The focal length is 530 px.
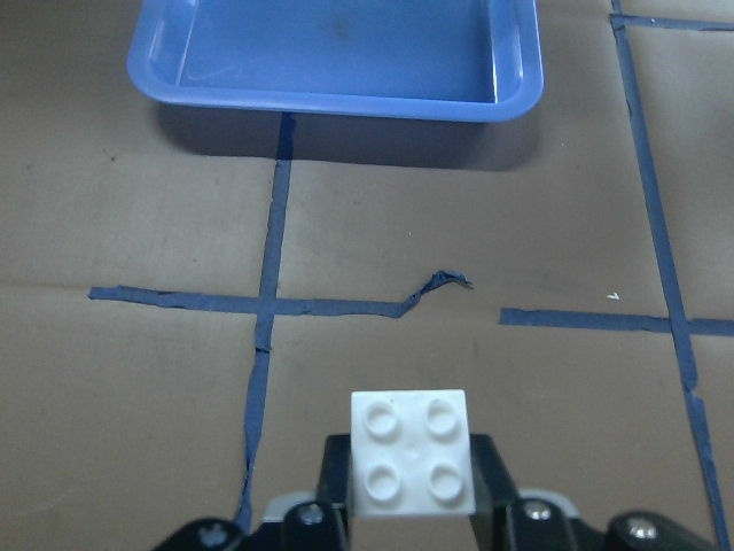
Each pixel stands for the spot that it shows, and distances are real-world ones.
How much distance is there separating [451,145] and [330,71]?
0.338 ft

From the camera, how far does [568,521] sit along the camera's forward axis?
0.110 meters

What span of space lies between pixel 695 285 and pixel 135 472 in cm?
33.3

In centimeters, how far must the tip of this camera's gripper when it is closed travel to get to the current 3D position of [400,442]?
2.3

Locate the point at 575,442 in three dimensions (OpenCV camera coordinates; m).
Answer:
(0.107, 0.091, 0.281)

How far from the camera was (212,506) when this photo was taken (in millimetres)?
265

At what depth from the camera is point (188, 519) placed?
0.860 ft

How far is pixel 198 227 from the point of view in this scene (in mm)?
325

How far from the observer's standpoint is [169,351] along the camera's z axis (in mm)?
295

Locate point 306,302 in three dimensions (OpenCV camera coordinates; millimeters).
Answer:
(-39, 18, 308)

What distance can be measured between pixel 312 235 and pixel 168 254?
0.285ft

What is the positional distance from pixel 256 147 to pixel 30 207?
0.144 metres

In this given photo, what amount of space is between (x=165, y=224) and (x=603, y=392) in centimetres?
27.4

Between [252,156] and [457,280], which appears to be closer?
[457,280]

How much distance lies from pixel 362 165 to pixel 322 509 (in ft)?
0.857

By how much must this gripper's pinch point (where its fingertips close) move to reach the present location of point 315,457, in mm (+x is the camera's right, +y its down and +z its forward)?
(-41, 36, 115)

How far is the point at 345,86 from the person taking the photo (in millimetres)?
372

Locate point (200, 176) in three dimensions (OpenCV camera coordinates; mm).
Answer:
(-111, -61, 340)

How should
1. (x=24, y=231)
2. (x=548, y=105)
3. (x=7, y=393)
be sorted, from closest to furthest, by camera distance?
(x=7, y=393) < (x=24, y=231) < (x=548, y=105)

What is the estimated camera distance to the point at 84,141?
34.8 centimetres

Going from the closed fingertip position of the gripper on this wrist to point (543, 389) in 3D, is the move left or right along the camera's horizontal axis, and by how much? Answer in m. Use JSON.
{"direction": "right", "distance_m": 0.082}

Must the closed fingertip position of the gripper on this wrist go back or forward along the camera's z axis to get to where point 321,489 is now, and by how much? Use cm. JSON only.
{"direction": "back", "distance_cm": 3.4}

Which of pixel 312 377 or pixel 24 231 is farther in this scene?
pixel 24 231

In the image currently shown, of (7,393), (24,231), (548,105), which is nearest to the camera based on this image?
(7,393)

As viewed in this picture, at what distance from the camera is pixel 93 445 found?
0.274 meters

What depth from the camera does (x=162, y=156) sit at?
345 mm

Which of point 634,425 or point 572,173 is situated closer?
point 634,425
